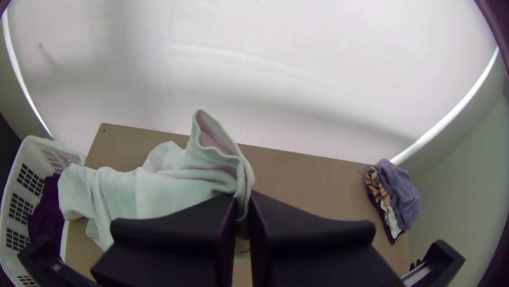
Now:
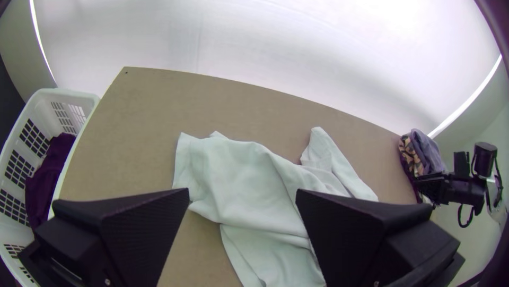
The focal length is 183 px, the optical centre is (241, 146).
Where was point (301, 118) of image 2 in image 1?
[262, 169]
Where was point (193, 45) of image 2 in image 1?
[160, 104]
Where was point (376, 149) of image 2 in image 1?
[340, 186]
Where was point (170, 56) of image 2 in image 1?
[141, 113]
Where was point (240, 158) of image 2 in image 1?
hidden
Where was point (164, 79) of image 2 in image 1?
[137, 139]
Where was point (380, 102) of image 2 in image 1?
[349, 135]
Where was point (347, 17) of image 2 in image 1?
[309, 67]
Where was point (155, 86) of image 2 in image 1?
[130, 147]
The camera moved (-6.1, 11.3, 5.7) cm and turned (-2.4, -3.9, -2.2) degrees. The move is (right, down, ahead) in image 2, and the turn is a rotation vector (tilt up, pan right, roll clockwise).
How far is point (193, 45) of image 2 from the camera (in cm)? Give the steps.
In image 1: (160, 104)
Lens distortion: too large to triangulate
Estimated depth ≈ 39.8 cm
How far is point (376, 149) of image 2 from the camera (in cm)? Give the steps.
In image 1: (340, 186)
Lens distortion: too large to triangulate
Estimated depth ≈ 45.1 cm
